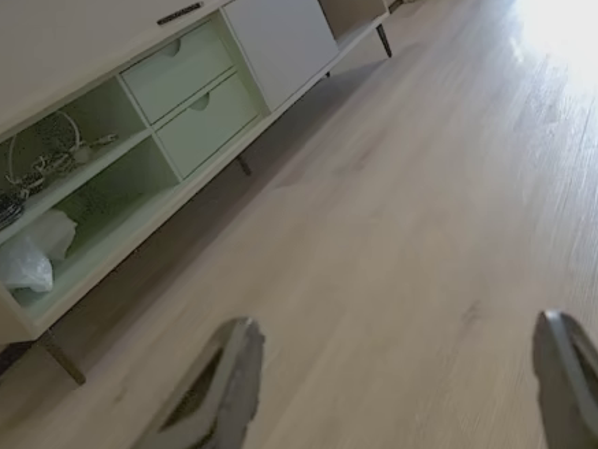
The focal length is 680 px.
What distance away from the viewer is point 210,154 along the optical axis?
178.4cm

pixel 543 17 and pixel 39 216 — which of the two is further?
pixel 543 17

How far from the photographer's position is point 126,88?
159.6 centimetres

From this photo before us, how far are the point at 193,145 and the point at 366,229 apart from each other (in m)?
0.539

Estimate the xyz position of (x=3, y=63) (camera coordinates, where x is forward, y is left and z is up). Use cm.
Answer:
(176.9, 71.7, 39.2)

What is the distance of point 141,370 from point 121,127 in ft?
1.918

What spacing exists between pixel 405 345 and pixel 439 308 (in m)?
0.090

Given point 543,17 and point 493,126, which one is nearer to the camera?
point 493,126

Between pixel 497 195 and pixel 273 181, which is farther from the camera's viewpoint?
pixel 273 181

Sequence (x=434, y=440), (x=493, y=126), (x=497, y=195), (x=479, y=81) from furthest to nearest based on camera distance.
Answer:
(x=479, y=81)
(x=493, y=126)
(x=497, y=195)
(x=434, y=440)

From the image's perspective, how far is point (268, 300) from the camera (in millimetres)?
1385

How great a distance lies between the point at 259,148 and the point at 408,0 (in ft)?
5.677

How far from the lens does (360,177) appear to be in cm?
173.0

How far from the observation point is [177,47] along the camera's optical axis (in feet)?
5.713

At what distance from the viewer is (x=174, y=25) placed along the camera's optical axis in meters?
1.734

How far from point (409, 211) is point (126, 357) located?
0.663 meters

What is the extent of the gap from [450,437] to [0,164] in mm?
1160

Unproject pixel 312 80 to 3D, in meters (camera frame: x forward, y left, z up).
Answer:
(2.168, -0.047, 0.453)

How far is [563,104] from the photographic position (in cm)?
152.6

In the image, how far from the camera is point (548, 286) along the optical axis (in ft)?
3.219

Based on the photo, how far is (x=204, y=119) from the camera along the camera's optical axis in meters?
1.782

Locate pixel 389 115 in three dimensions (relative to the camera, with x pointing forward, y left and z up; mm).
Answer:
(2073, -279, 330)

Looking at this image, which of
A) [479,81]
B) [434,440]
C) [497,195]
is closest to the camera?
[434,440]
